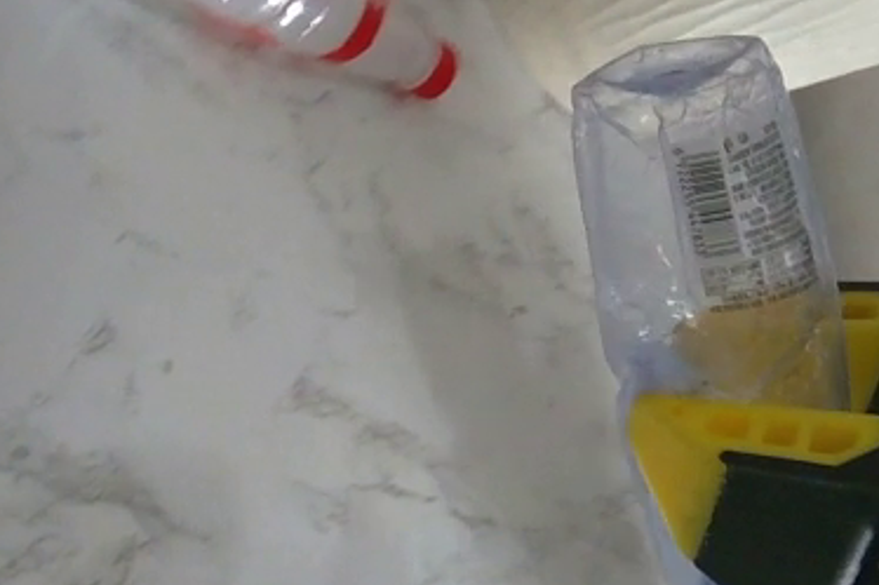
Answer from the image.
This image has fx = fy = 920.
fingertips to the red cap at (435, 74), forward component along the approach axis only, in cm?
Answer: 34.0
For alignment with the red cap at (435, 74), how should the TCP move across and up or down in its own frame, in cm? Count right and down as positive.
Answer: -0.4, 7.7
